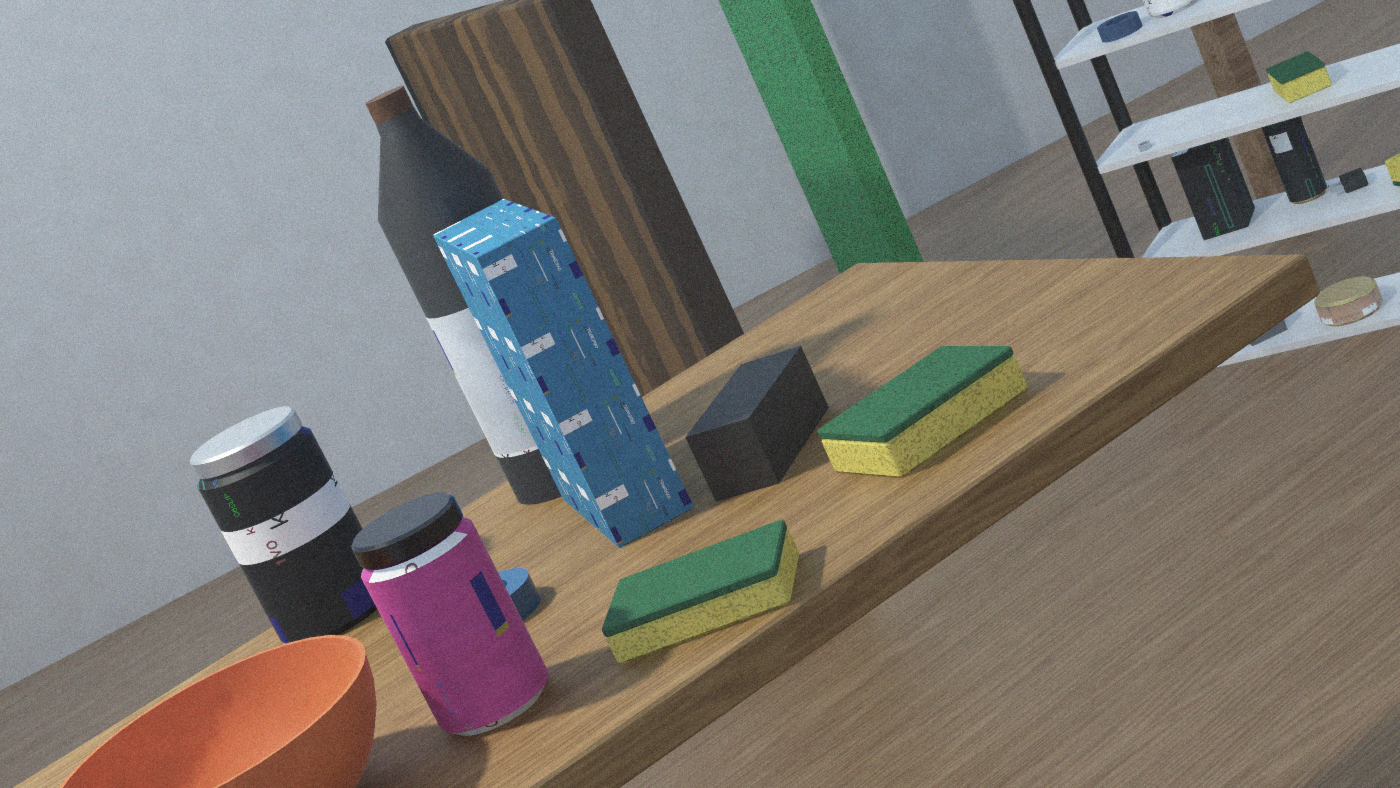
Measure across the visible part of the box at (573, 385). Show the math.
Real size: about 25.2 cm
Edge pixels: (485, 208), (646, 533)
Size in pixels = sqrt((646 - 485)^2 + (533 - 208)^2) = 363 px
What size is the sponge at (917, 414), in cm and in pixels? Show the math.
Real size: about 13.4 cm
Edge pixels: (835, 470), (1012, 350)
Size in pixels = sqrt((1012 - 835)^2 + (470 - 350)^2) = 214 px
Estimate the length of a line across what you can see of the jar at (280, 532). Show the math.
Real size: about 8.5 cm
Edge pixels: (235, 557), (345, 498)
Size in pixels = sqrt((345 - 235)^2 + (557 - 498)^2) = 125 px
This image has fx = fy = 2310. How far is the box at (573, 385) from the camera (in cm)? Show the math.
Depth = focal length * real size / size in pixels = 2310 * 25.2 / 363 = 160.4 cm
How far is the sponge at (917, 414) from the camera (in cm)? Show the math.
Depth = focal length * real size / size in pixels = 2310 * 13.4 / 214 = 144.6 cm
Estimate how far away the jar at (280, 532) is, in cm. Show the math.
Depth = focal length * real size / size in pixels = 2310 * 8.5 / 125 = 157.1 cm
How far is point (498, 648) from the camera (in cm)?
130.4
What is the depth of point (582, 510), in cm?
159.0
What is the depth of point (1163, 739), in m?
2.295
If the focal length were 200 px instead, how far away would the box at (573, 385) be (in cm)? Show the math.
Depth = focal length * real size / size in pixels = 200 * 25.2 / 363 = 13.9 cm
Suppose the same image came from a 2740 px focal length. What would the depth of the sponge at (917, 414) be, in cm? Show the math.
Depth = focal length * real size / size in pixels = 2740 * 13.4 / 214 = 171.6 cm
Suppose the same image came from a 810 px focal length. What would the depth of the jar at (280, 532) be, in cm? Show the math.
Depth = focal length * real size / size in pixels = 810 * 8.5 / 125 = 55.1 cm
